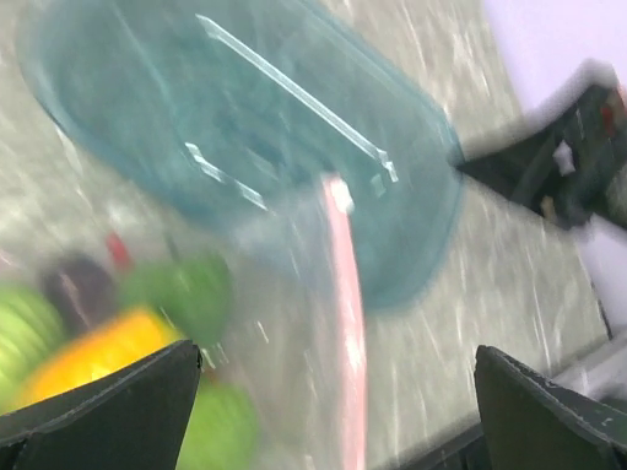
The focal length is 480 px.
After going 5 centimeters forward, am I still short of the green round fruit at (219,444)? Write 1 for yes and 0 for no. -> 0
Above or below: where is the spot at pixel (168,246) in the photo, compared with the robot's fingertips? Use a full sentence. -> In the photo, the spot at pixel (168,246) is above the robot's fingertips.
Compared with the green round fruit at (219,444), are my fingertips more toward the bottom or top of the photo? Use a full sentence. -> The fingertips are nearer the top of the photo than the green round fruit at (219,444).
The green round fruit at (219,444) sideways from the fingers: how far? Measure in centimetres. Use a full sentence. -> Centering the tool tip on the green round fruit at (219,444) calls for a sideways translation of 8.0 centimeters to the left.
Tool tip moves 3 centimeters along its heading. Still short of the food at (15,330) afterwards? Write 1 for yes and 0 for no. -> 1
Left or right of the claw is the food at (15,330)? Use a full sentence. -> Measured against the claw, the food at (15,330) lies left.
